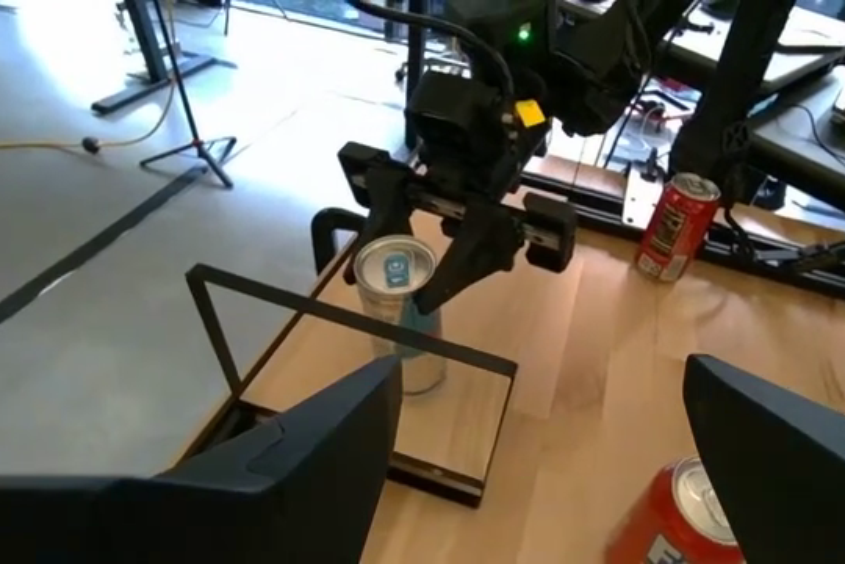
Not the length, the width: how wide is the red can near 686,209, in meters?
Looks like 0.062 meters.
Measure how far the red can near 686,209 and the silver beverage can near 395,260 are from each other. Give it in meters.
0.371 meters or so.
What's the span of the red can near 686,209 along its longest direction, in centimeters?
That's around 12.9 centimeters.
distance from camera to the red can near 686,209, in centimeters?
I'd say 56.0 centimeters.
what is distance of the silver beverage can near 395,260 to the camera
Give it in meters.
The silver beverage can near 395,260 sits about 0.325 meters away.
